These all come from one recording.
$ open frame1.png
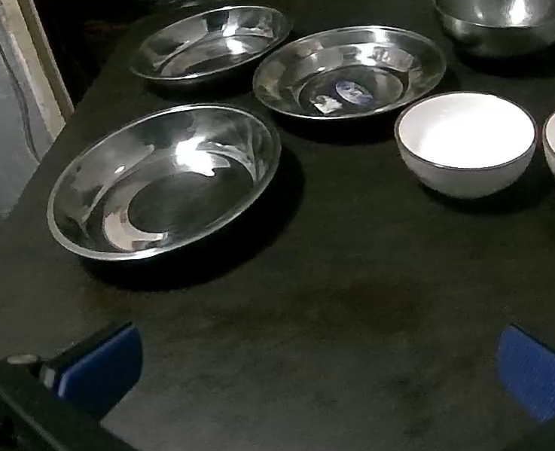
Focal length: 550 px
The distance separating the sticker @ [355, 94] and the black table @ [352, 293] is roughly 21.1 centimetres.
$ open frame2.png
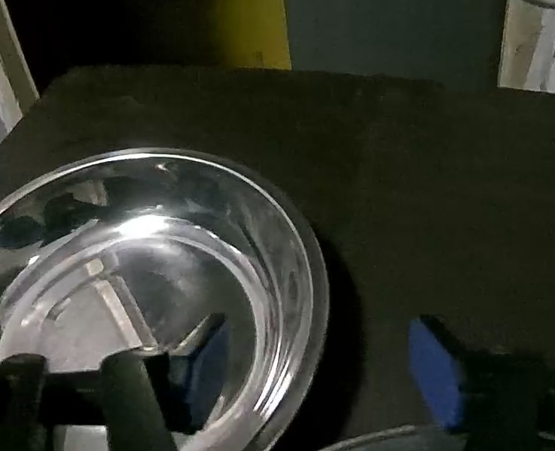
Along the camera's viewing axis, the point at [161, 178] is 23.8 centimetres out.
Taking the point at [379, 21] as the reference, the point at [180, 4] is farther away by 56.9 centimetres.
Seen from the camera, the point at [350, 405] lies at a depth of 18.5 centimetres.
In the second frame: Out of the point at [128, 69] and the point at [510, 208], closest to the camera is the point at [510, 208].
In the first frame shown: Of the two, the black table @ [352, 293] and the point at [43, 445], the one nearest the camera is the point at [43, 445].
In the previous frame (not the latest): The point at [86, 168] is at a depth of 40.5 centimetres.
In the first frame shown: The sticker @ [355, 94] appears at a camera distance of 45.1 centimetres.
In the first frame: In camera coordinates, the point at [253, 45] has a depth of 54.5 centimetres.
